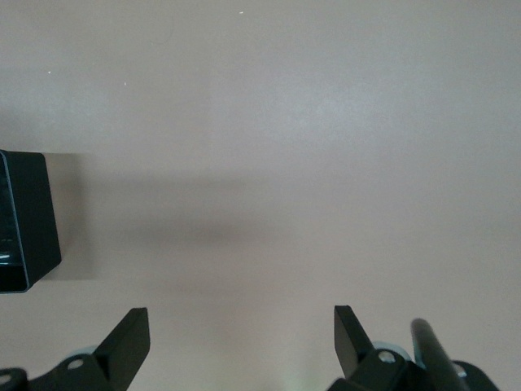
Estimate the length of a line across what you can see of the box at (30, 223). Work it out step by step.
Physical span ≈ 23.3 cm
Endpoints: (30, 152), (30, 287)
Apparent span = 287 - 152 = 135 px
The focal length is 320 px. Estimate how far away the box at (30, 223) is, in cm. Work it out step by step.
Distance from the camera = focal length * physical span / apparent span = 320 * 23.3 / 135 = 55.2 cm
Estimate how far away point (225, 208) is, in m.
0.606
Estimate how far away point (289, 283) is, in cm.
63.2
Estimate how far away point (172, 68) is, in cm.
56.1
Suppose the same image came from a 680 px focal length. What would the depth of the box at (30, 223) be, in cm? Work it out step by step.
Distance from the camera = focal length * physical span / apparent span = 680 * 23.3 / 135 = 117.4 cm
